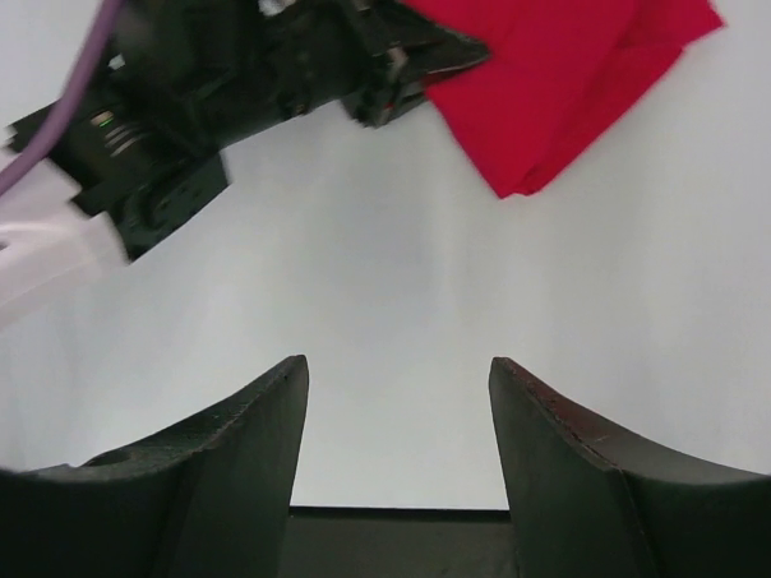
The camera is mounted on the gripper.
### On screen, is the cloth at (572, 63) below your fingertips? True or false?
False.

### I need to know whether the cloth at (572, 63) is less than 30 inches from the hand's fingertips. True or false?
True.

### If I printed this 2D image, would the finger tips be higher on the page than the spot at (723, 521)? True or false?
True.

